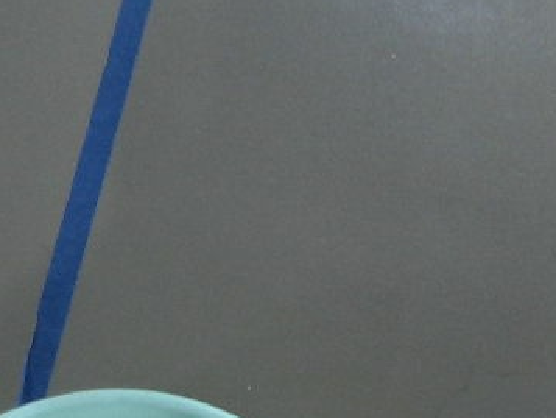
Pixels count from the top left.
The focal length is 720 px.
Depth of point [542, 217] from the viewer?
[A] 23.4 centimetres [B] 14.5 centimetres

[A]

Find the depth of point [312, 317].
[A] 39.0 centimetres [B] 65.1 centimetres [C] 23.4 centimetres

[C]

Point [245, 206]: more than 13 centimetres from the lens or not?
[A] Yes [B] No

[A]

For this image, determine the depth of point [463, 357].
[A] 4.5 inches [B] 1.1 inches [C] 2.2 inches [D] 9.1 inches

[D]

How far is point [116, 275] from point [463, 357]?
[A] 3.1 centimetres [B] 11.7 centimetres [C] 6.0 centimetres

[B]

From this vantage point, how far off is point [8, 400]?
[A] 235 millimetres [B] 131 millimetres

[A]

